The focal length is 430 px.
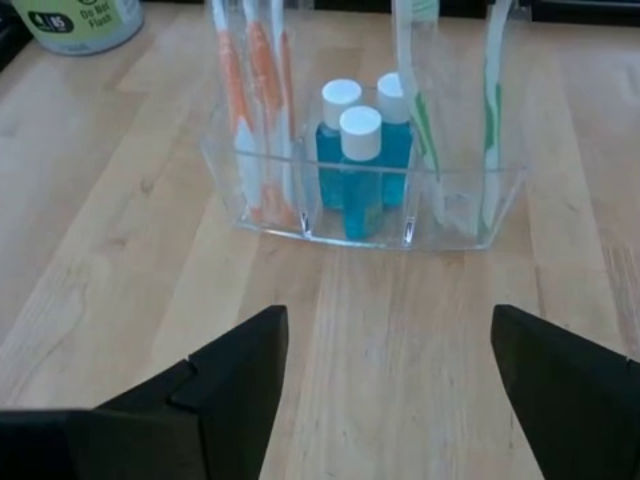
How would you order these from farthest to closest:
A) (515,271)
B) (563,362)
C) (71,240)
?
(71,240) → (515,271) → (563,362)

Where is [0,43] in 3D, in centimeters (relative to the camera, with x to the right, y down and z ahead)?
(-31.0, -19.2, 44.1)

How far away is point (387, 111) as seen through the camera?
0.242 meters

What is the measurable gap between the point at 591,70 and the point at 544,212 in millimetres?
188

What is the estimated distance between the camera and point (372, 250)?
29.4cm

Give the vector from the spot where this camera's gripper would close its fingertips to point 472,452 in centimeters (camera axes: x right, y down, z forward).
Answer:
(6.2, 9.1, 11.1)

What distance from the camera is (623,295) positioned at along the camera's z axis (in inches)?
10.25

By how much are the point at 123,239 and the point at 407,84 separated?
22.5 centimetres

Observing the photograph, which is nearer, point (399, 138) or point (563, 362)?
point (563, 362)

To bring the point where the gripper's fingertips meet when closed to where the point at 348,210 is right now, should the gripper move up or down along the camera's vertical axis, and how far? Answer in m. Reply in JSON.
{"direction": "up", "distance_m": 0.039}

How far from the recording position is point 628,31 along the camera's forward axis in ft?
1.367

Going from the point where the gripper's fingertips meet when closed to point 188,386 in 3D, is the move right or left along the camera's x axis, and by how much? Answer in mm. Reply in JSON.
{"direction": "left", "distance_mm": 37}

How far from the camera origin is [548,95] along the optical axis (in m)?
0.370

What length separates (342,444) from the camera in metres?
0.227

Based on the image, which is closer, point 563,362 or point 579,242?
point 563,362

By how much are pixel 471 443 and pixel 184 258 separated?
0.212 meters

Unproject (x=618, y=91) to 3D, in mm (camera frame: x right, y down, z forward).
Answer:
(266, -133, 367)

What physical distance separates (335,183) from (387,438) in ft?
0.488

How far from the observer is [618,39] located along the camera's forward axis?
40.9 cm

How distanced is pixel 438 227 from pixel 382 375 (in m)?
0.113

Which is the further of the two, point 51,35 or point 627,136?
point 51,35

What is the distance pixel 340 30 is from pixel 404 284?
0.301m

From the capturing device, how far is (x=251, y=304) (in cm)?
27.8

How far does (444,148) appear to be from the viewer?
0.226 m

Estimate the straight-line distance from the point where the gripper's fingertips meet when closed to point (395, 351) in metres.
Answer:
0.154

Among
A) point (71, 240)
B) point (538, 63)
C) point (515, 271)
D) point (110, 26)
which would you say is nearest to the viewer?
point (515, 271)

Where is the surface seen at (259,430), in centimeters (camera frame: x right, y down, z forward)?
(-1.2, 3.7, 8.5)
